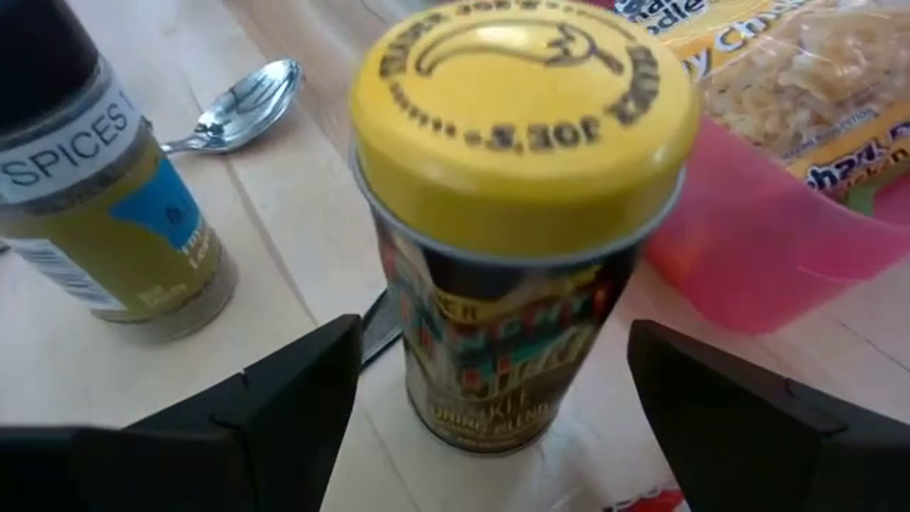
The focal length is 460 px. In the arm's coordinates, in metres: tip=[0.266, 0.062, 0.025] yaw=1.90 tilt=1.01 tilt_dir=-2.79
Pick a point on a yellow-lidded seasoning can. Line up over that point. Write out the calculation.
Yellow-lidded seasoning can: at (518, 214)
Going straight down, the gripper lands at: (500, 337)
Error right in the picture ≈ -0.003 m
Error up in the picture ≈ -0.017 m, after correcting for the viewing angle (in raw pixels, the point is above the landing spot)
Picture right, in the arm's axes = (cos(yaw), sin(yaw)) = (cos(1.90), sin(1.90)) = (-0.323, 0.946)
Picture up, in the arm's axes = (-sin(yaw), cos(yaw)) = (-0.946, -0.323)
Move = error right * picture right + error up * picture up = -0.003 * (-0.323, 0.946) + (-0.017) * (-0.946, -0.323) = (0.017, 0.003) m
New position = tip + move = (0.266, 0.062) + (0.017, 0.003) = (0.283, 0.065) m
Distance to move = sqrt(0.017^2 + 0.003^2) = 0.017 m
Lined up to begin with (within 0.02 m)? 0.017 < 0.02, so yes
